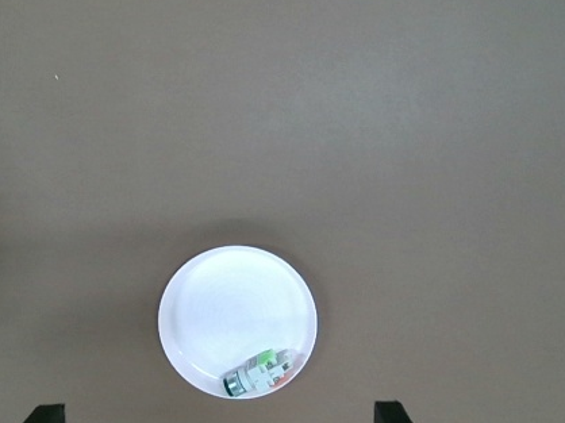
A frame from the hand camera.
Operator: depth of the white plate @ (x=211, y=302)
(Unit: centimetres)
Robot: About 61.3 cm.
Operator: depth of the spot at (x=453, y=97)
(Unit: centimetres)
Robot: About 59.4 cm.
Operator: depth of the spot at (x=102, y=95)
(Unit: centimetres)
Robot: About 58.6 cm.
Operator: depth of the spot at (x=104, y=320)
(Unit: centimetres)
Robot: About 61.6 cm.
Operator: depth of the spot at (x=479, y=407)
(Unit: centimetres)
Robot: About 63.5 cm.
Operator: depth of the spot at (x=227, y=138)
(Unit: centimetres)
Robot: About 59.4 cm.
